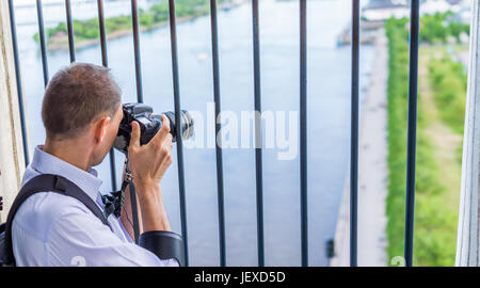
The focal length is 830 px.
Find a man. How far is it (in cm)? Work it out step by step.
Location: (74, 159)
Edge pixels: (84, 264), (93, 65)
Span in the image = √((93 - 84)² + (264 - 65)²) = 199 px
Real span ≈ 50.9 cm
Distance from the camera = focal length × real span / span in the image = 830 × 50.9 / 199 = 212.3 cm
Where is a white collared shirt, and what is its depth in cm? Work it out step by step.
Location: (72, 225)
Edge pixels: (22, 182), (176, 264)
Span in the image = √((176 - 22)² + (264 - 182)²) = 174 px
Real span ≈ 42.5 cm
Distance from the camera = focal length × real span / span in the image = 830 × 42.5 / 174 = 202.7 cm
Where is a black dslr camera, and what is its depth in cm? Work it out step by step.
Location: (148, 125)
Edge pixels: (118, 128), (192, 121)
Span in the image = √((192 - 118)² + (128 - 121)²) = 74 px
Real span ≈ 20.6 cm
Distance from the camera = focal length × real span / span in the image = 830 × 20.6 / 74 = 231.1 cm
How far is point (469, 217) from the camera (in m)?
2.443
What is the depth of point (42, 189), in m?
2.087
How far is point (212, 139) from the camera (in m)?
2.752
